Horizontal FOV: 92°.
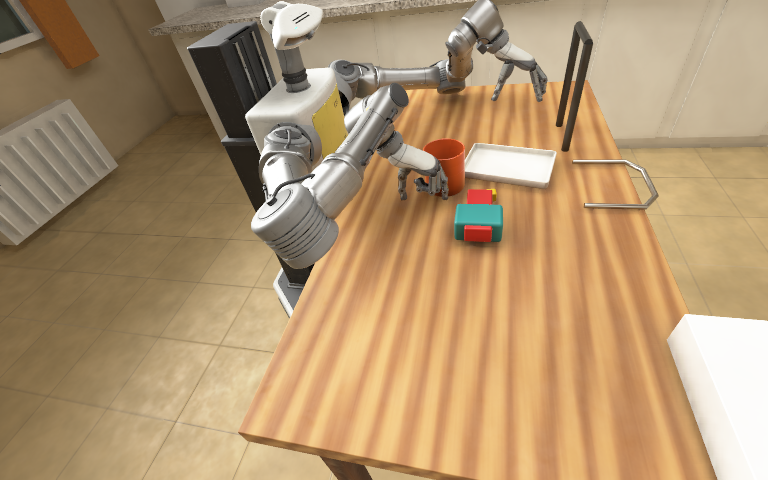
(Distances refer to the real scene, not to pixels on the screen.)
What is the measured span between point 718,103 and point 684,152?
288 millimetres

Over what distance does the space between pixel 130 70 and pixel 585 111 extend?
12.278 feet

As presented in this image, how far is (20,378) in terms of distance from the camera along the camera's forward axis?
1669mm

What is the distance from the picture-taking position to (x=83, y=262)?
222.1 centimetres

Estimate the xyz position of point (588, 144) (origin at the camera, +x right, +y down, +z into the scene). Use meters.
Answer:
(0.561, -0.262, 1.016)

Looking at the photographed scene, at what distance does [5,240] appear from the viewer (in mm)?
2293

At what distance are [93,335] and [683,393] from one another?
7.357 ft

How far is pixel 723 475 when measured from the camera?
0.45m

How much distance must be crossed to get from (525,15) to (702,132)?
1.25 metres

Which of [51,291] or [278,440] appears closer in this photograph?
[278,440]

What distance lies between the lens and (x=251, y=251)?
81.96 inches

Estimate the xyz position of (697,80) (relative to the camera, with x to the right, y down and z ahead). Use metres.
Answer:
(1.662, -0.846, 1.962)

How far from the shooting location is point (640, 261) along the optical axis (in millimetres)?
708

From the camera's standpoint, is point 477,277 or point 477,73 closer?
point 477,277

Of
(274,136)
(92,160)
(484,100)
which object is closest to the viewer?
(274,136)

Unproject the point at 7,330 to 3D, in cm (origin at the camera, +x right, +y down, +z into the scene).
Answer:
(-193.1, 46.4, 189.8)

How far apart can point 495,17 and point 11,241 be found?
116.92 inches

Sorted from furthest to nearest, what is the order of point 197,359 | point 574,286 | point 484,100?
point 197,359 > point 484,100 > point 574,286

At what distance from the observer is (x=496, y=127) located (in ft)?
3.78

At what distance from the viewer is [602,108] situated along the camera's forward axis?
215.8 centimetres

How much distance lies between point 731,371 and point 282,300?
1.30 m

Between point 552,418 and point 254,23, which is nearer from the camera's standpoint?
point 552,418

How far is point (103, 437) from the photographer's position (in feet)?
4.64
